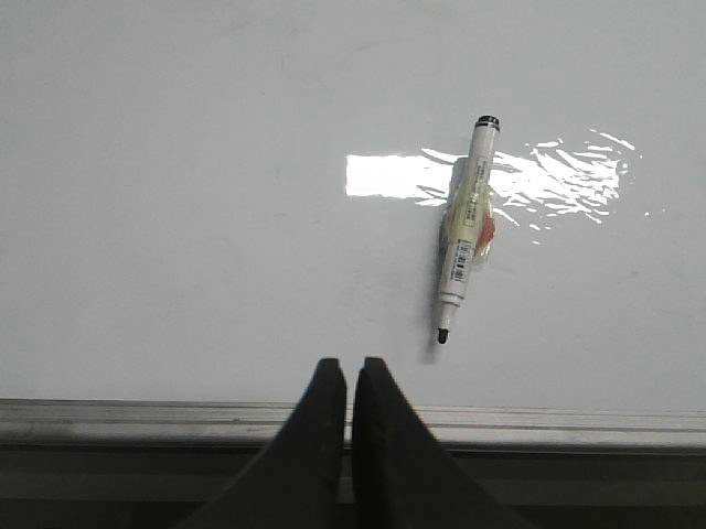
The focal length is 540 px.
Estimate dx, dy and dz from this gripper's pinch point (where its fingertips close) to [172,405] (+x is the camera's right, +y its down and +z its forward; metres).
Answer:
(-0.090, 0.048, 0.156)

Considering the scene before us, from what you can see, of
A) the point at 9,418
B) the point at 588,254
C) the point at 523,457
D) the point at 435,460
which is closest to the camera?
the point at 435,460

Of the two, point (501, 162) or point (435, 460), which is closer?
point (435, 460)

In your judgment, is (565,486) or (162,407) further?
(565,486)

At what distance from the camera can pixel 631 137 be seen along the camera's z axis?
358mm

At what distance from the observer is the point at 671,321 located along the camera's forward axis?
1.052ft

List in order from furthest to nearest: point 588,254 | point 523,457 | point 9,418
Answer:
1. point 588,254
2. point 523,457
3. point 9,418

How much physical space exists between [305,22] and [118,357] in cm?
23.5

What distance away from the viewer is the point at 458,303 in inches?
11.29

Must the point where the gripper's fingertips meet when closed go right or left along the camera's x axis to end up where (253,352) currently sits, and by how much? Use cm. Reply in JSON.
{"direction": "left", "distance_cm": 5.3}

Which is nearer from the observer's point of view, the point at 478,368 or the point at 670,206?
the point at 478,368

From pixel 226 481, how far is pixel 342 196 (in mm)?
166

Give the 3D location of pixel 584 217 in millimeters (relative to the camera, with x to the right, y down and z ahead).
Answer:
(141, -15, 336)

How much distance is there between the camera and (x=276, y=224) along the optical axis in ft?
1.029

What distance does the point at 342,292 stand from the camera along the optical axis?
304 millimetres

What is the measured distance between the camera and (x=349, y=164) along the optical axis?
13.02 inches

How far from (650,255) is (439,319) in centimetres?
14.5

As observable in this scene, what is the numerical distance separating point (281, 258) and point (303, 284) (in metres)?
0.020

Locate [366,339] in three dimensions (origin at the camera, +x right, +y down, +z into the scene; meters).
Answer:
(0.007, 0.053, 0.296)

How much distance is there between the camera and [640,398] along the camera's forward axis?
0.303 m

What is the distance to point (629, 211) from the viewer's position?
34.1 cm

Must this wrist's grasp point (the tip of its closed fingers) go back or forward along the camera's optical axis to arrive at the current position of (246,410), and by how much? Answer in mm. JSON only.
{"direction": "forward", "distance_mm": 157}

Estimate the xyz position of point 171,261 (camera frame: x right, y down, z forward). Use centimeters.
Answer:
(-10.1, 1.1, 30.1)

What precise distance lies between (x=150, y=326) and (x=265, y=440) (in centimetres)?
8.5

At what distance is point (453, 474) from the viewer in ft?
0.241

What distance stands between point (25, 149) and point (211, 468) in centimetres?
20.7

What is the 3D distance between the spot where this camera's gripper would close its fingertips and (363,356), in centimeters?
17.9
